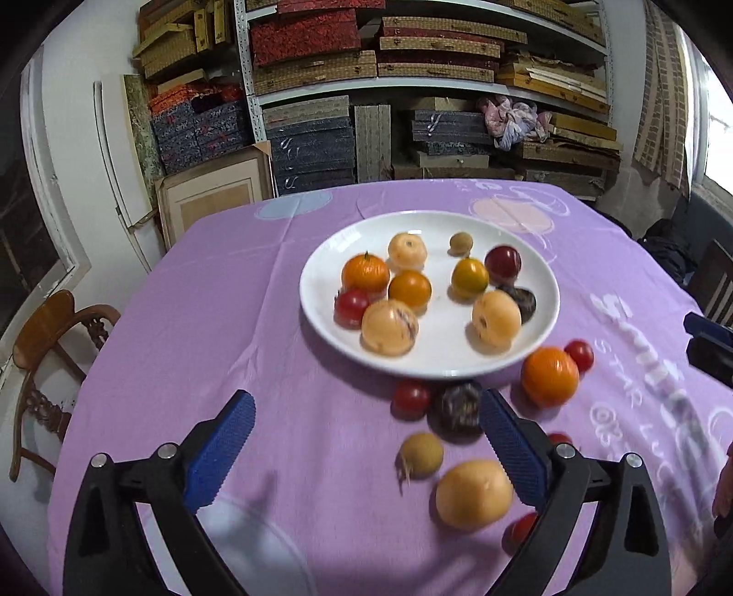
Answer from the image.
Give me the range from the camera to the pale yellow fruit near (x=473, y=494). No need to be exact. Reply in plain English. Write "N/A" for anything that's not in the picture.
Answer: The pale yellow fruit near (x=473, y=494) sits 12 centimeters from the camera.
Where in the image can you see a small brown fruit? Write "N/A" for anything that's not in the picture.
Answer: (x=422, y=455)
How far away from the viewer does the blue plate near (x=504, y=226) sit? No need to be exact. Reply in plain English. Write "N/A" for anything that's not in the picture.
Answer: N/A
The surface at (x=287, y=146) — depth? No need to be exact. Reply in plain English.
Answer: From the viewpoint of this photo, the surface at (x=287, y=146) is 111 centimeters away.
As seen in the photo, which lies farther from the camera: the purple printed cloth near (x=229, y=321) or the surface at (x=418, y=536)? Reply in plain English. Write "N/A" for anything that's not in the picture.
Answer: Between the purple printed cloth near (x=229, y=321) and the surface at (x=418, y=536), the greater distance from the camera belongs to the purple printed cloth near (x=229, y=321).
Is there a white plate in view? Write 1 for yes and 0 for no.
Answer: 1
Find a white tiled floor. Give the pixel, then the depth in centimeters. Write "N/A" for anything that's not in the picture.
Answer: N/A
